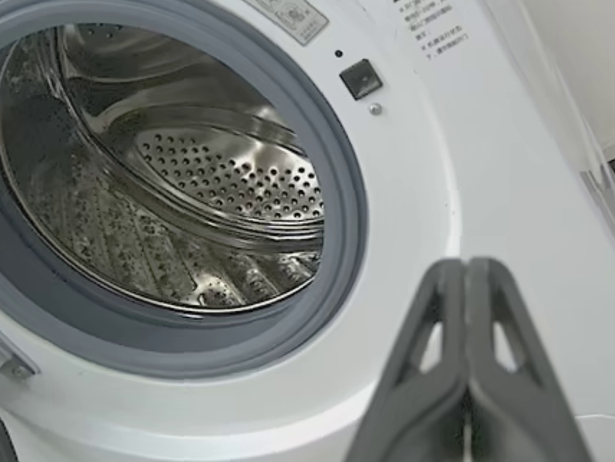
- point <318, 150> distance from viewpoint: 20.4 inches
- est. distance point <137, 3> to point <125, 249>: 19.5 inches
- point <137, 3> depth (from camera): 19.4 inches
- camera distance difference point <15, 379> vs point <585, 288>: 7.1 inches
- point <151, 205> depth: 39.9 inches
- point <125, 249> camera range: 37.1 inches
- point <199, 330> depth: 26.9 inches
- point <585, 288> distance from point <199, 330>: 13.9 inches
